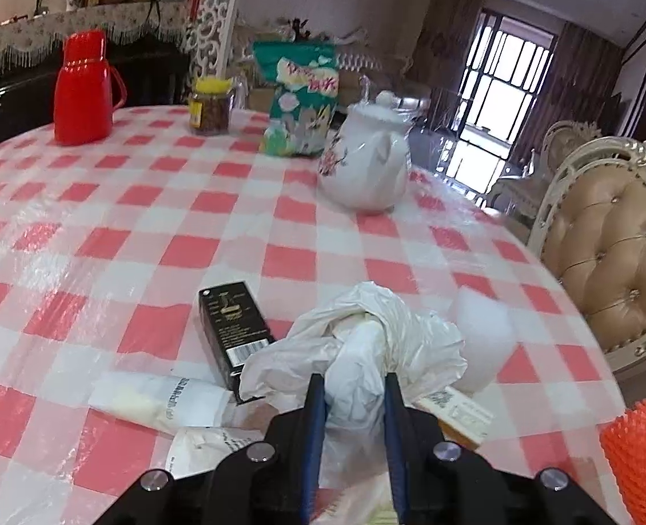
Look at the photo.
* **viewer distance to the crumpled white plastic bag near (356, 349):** 11.6 cm
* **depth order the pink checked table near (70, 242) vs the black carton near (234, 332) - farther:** the pink checked table
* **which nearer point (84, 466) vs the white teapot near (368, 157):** point (84, 466)
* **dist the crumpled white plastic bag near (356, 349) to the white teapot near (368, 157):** 36.2 cm
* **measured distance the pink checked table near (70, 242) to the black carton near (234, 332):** 27.2 cm
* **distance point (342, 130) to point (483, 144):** 538.1 cm
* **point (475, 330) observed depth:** 23.9 cm
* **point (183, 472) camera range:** 14.8 cm
